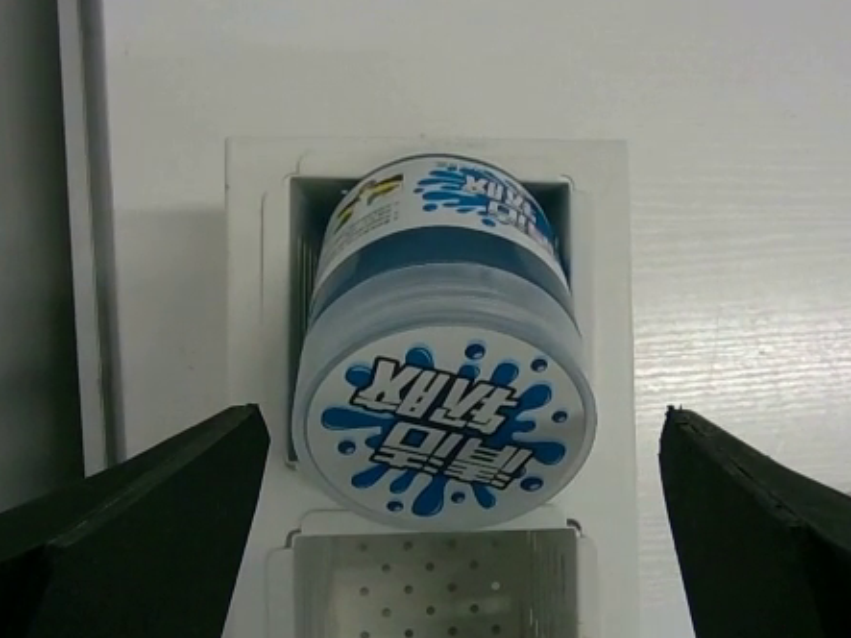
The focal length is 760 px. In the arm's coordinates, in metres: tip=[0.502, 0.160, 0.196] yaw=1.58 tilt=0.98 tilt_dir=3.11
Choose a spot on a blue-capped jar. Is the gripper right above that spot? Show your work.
Blue-capped jar: pixel (446, 414)
Spot straight below the gripper: (455, 426)
Offset right in the image ≈ -0.002 m
Offset up in the image ≈ 0.002 m
Image right, in the arm's axes = (cos(yaw), sin(yaw)) = (cos(1.58), sin(1.58)) = (-0.009, 1.000)
Image up, in the arm's axes = (-sin(yaw), cos(yaw)) = (-1.000, -0.009)
Move = offset right · image right + offset up · image up = -0.002 · (-0.009, 1.000) + 0.002 · (-1.000, -0.009) = (-0.002, -0.002) m
New position = tip + move = (0.502, 0.160) + (-0.002, -0.002) = (0.500, 0.158) m
Length of the move = √((-0.002)² + (-0.002)²) = 0.003 m
Lined up (within 0.02 m)? 0.003 < 0.02, so yes
